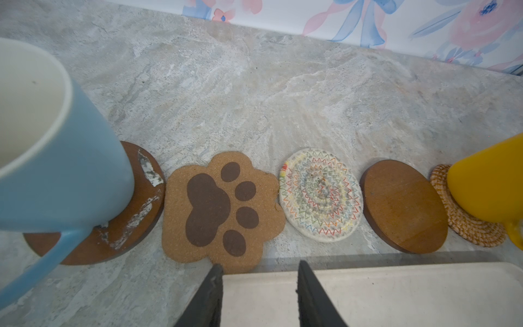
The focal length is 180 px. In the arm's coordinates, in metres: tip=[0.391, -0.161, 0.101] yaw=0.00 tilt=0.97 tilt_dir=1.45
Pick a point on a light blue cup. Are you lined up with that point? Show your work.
Light blue cup: pixel (68, 179)
Spot straight below the gripper: (241, 273)
Error right in the image: about -0.096 m
Error up in the image: about 0.040 m
Image right, in the arm's axes = (cos(yaw), sin(yaw)) = (cos(0.00), sin(0.00)) = (1.000, 0.000)
Image up, in the arm's axes = (-sin(yaw), cos(yaw)) = (0.000, 1.000)
Move = error right * image right + error up * image up = -0.096 * (1.000, 0.000) + 0.040 * (0.000, 1.000) = (-0.096, 0.040) m
Goal = tip + move = (0.391, -0.161) + (-0.096, 0.040) = (0.295, -0.121) m
Length of the move = sqrt((-0.096)^2 + 0.040^2) = 0.104 m
Lined up (within 0.02 m)? 0.104 >= 0.02, so no
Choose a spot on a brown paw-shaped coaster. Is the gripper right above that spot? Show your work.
Brown paw-shaped coaster: pixel (224, 215)
Spot straight below the gripper: (241, 273)
Error right in the image: about -0.018 m
Error up in the image: about 0.048 m
Image right, in the arm's axes = (cos(yaw), sin(yaw)) = (cos(0.00), sin(0.00)) = (1.000, 0.000)
Image up, in the arm's axes = (-sin(yaw), cos(yaw)) = (0.000, 1.000)
Move = error right * image right + error up * image up = -0.018 * (1.000, 0.000) + 0.048 * (0.000, 1.000) = (-0.018, 0.048) m
Goal = tip + move = (0.391, -0.161) + (-0.018, 0.048) = (0.373, -0.113) m
Length of the move = sqrt((-0.018)^2 + 0.048^2) = 0.051 m
Lined up (within 0.02 m)? 0.051 >= 0.02, so no
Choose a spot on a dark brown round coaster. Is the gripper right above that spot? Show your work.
Dark brown round coaster: pixel (404, 209)
Spot straight below the gripper: (241, 273)
Error right in the image: about 0.193 m
Error up in the image: about 0.060 m
Image right, in the arm's axes = (cos(yaw), sin(yaw)) = (cos(0.00), sin(0.00)) = (1.000, 0.000)
Image up, in the arm's axes = (-sin(yaw), cos(yaw)) = (0.000, 1.000)
Move = error right * image right + error up * image up = 0.193 * (1.000, 0.000) + 0.060 * (0.000, 1.000) = (0.193, 0.060) m
Goal = tip + move = (0.391, -0.161) + (0.193, 0.060) = (0.584, -0.101) m
Length of the move = sqrt(0.193^2 + 0.060^2) = 0.202 m
Lined up (within 0.02 m)? 0.202 >= 0.02, so no
